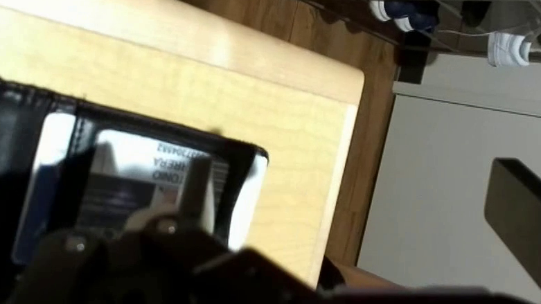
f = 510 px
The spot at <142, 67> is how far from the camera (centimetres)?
It's roughly 21.0 centimetres from the lens.
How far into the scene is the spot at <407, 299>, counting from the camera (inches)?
I'd estimate 3.9 inches.
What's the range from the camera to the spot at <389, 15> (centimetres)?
Looks like 125.8 centimetres.
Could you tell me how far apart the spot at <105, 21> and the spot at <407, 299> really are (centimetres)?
roughly 15.2 centimetres
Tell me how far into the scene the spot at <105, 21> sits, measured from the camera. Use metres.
It's 0.193 metres away.
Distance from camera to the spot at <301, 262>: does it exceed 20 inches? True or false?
False
